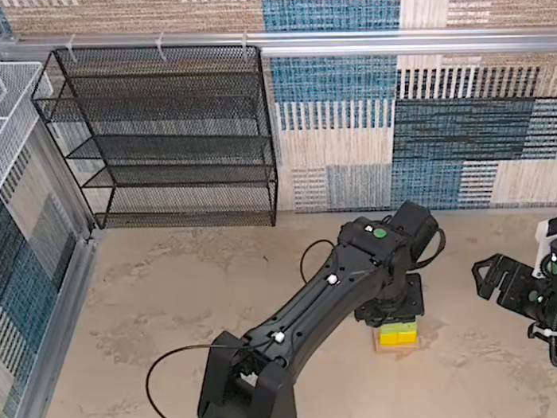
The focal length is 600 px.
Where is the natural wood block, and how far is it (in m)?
(379, 347), 1.023 m
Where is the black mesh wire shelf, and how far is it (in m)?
(160, 135), 1.120 m
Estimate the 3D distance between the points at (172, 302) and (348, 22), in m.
0.570
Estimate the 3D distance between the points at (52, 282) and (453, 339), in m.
0.762
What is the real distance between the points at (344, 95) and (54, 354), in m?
0.685
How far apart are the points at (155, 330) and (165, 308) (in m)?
0.042
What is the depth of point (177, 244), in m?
1.193
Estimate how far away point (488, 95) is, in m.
1.073
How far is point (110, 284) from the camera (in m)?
1.131
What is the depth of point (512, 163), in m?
1.189
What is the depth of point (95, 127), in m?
1.094
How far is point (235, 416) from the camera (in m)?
0.622
